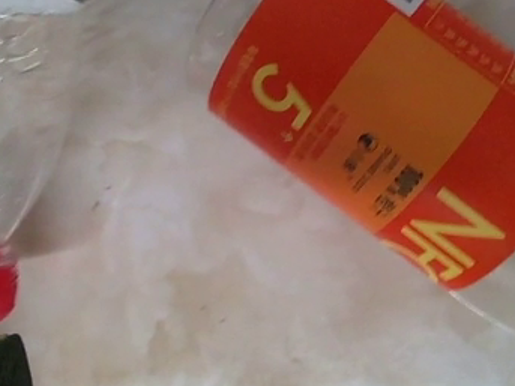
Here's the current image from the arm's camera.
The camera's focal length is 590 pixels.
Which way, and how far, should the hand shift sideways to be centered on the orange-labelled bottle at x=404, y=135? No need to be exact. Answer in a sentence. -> Taken left-right from the claw, the orange-labelled bottle at x=404, y=135 is located 23 millimetres to the right.
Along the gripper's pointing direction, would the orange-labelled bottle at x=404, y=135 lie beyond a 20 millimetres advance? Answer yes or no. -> Yes
